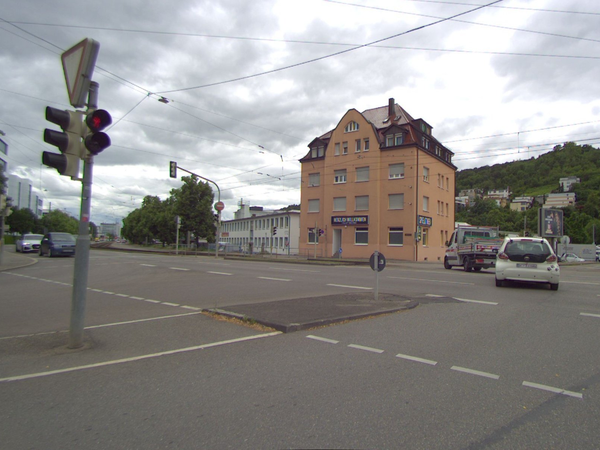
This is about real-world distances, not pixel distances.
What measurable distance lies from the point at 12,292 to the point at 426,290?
33.5 ft

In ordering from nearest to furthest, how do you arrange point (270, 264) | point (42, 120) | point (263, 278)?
1. point (42, 120)
2. point (263, 278)
3. point (270, 264)

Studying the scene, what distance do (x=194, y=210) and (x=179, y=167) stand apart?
141ft

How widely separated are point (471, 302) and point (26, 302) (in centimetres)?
945

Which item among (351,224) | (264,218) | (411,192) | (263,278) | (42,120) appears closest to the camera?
(42,120)

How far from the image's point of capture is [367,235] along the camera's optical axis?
40559mm

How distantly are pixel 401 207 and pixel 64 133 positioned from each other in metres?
36.1

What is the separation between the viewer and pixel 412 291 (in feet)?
28.9

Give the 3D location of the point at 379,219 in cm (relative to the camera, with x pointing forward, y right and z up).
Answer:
(3997, 880, 62)

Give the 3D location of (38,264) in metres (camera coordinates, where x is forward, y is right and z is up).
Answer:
(18.25, -12.26, -1.80)

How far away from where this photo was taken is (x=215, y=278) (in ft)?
39.8

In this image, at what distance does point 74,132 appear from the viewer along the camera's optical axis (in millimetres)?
5265

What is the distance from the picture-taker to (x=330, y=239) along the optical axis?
43.8m

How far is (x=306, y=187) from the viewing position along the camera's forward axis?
46.7 metres

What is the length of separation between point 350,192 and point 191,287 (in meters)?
33.8

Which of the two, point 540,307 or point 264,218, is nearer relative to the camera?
point 540,307

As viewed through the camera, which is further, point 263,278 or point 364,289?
point 263,278

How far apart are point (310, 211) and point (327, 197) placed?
3077 mm

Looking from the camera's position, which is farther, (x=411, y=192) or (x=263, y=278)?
(x=411, y=192)

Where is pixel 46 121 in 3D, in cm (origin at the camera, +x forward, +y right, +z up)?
(497, -323, 127)

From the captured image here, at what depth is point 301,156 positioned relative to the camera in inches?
1856

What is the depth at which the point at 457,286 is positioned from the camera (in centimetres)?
980

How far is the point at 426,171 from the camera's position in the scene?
41.2 meters
